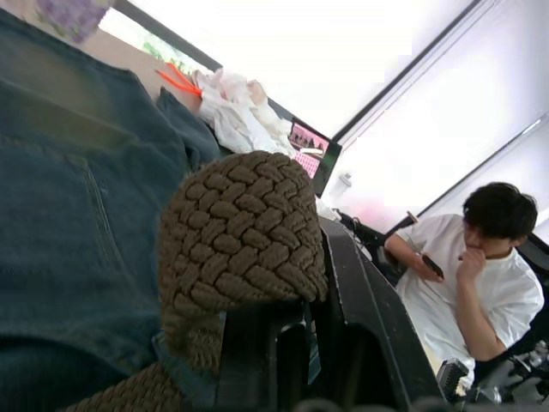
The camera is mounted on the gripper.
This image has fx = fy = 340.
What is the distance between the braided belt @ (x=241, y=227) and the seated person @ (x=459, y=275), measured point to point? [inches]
approx. 47.5 inches

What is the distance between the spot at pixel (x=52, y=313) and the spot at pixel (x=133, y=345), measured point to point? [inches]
approx. 1.8 inches

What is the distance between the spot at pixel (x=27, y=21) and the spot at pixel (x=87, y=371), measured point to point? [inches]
approx. 15.1 inches

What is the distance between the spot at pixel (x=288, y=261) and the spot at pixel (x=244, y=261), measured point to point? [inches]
approx. 0.3 inches

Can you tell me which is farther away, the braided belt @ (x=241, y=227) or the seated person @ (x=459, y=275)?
the seated person

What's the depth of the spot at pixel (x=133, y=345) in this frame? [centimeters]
approx. 19.1 centimeters

